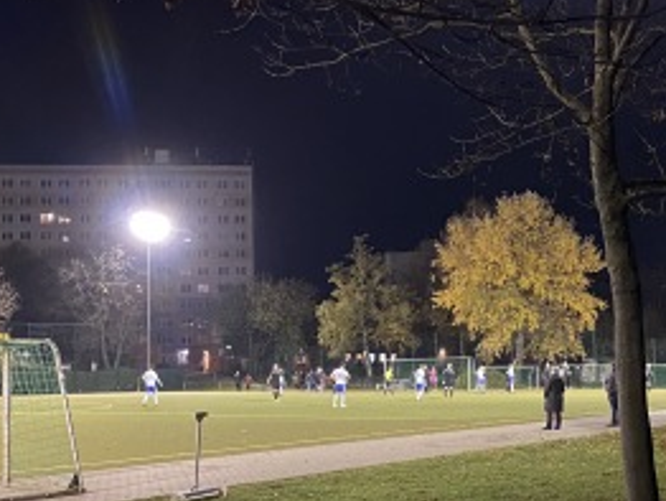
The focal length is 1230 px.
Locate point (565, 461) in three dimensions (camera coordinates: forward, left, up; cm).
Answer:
(2133, -410, -372)

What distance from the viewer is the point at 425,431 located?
32.8 metres

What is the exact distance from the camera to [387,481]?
1883cm

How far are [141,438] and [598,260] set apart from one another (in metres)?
52.4

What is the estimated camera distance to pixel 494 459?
2251 centimetres

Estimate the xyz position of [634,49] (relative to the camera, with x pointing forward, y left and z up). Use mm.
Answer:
(8808, -2155, 1434)

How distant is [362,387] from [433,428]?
43.9 meters

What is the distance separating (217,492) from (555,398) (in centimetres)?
1555

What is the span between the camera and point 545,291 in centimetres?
7812

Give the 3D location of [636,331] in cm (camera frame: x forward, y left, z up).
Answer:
(865, -217, -58)

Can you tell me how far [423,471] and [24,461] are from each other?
30.6 feet

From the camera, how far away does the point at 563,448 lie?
79.8 feet

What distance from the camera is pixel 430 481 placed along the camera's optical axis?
61.2 feet

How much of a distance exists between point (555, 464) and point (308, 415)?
21.7 m

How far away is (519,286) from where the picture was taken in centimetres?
7853

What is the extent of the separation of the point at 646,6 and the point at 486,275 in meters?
70.5

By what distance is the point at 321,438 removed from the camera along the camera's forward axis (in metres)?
30.3

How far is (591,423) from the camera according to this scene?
34558 mm
